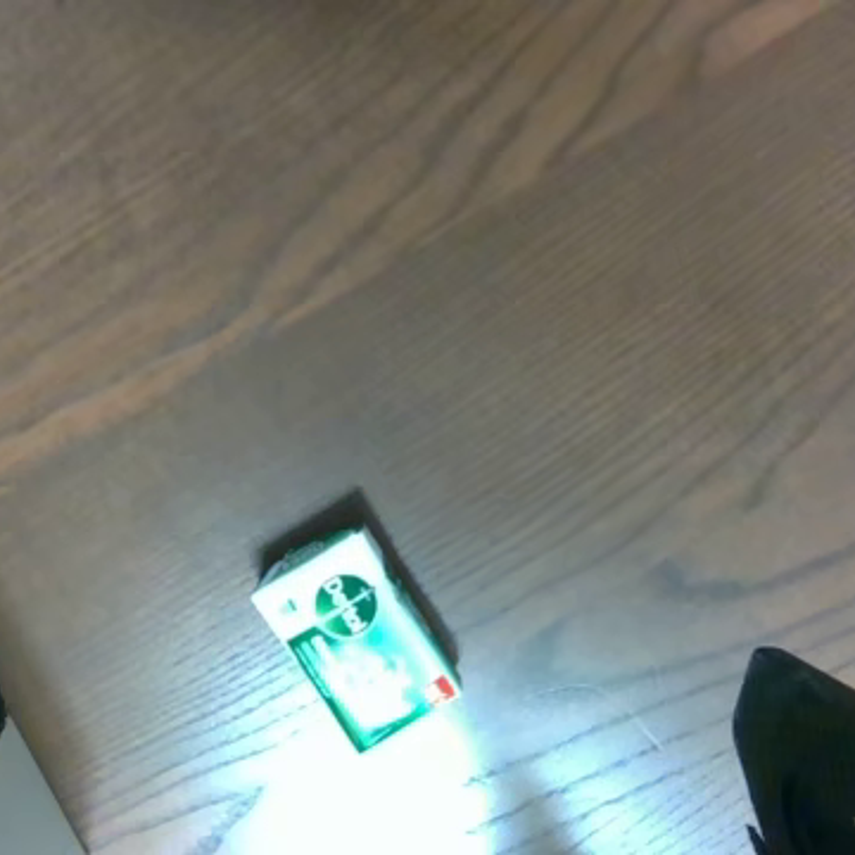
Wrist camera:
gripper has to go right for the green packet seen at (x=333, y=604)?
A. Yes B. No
B.
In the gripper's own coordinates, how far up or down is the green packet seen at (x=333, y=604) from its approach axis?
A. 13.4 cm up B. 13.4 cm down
B.
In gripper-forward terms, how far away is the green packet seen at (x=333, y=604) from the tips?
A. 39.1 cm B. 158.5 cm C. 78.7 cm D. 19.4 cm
D.
